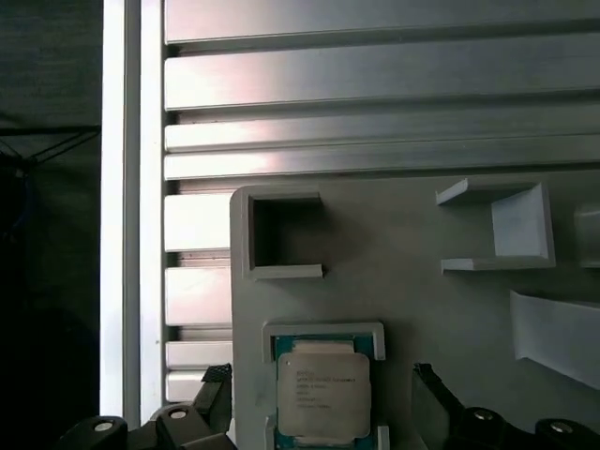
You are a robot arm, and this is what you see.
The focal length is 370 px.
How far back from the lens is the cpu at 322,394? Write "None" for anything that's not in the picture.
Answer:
17.1 cm
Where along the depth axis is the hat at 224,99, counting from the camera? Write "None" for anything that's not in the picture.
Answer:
None
